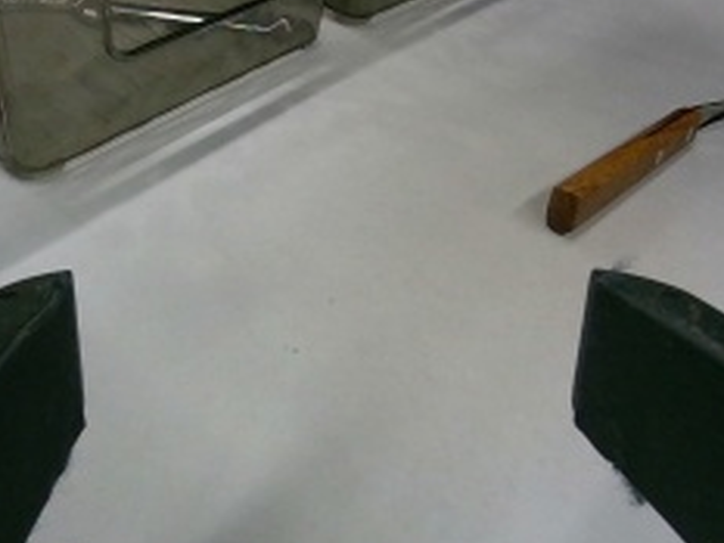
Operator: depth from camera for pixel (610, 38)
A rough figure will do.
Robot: 35 centimetres.
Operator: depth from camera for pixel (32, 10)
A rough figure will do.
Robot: 17 centimetres.
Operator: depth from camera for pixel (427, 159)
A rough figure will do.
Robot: 25 centimetres.
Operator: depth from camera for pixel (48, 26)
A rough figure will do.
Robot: 17 centimetres.
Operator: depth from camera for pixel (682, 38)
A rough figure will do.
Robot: 36 centimetres.
